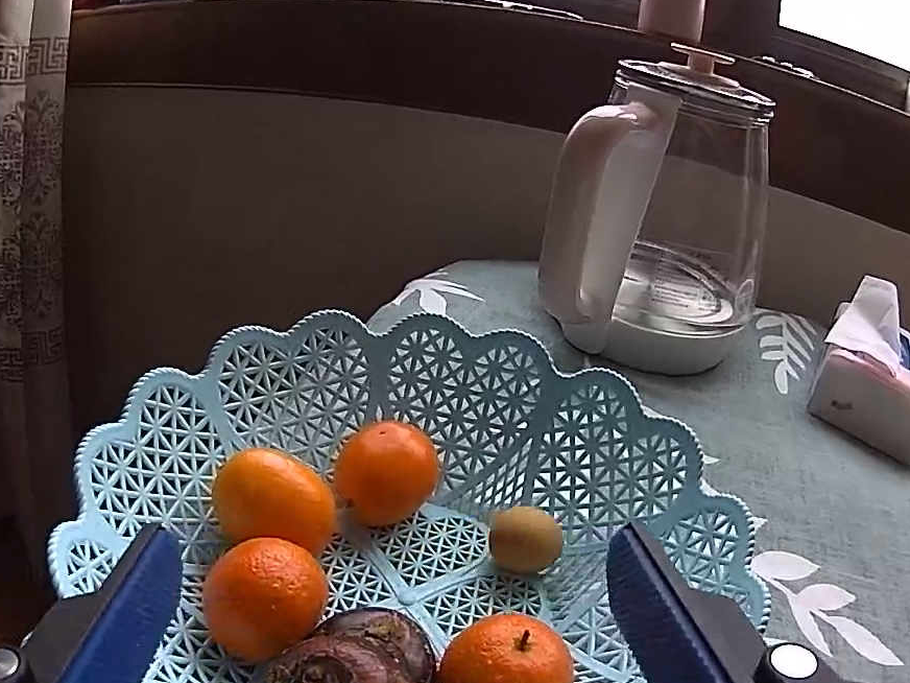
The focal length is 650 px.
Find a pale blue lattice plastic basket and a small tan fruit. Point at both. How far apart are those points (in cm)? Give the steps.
Pale blue lattice plastic basket: pixel (616, 411), depth ≈ 24.7 cm
Small tan fruit: pixel (524, 539), depth ≈ 22.1 cm
Offset in the image plane ≈ 6.1 cm
Depth offset = 24.7 - 22.1 = 2.6 cm
Total distance = sqrt(offset in the image plane^2 + depth offset^2) = sqrt(6.1^2 + 2.6^2) = 6.6 cm
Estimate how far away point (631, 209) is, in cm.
34.8
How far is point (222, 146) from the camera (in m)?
0.725
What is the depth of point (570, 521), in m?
0.242
